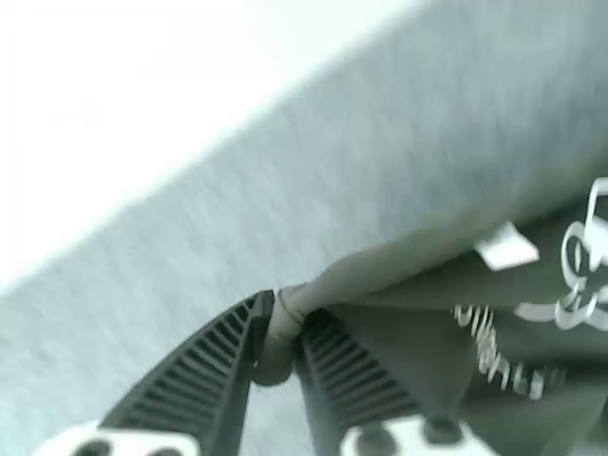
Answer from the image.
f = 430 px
1. Work out how far the spot at [259, 231] is from the camera's viewpoint.
39.7 cm
2. Tell me the distance from the viewpoint to the spot at [455, 146].
37.1 cm
3. How far into the scene is the spot at [104, 148], counting from the camera?
40.5 cm
4. What is the direct line distance between the spot at [47, 251] and the spot at [455, 146]?
42.3 cm
5. the depth at the spot at [47, 251]?
45.9 cm
6. Is the spot at [93, 331] less than 80 cm out from the lens?
Yep
7. How far does the spot at [142, 101] lie from the point of view of this shot?
38.2 cm
8. How far is the spot at [522, 37] from me, looking through this camera?
38.5 cm
